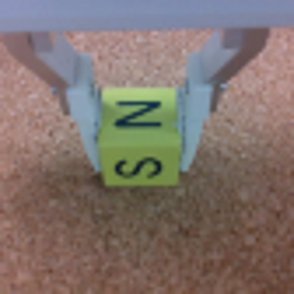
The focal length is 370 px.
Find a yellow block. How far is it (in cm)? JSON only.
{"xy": [141, 141], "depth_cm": 16.3}
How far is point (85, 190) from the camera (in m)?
0.18
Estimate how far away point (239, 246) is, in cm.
15.9
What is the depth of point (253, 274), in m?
0.15
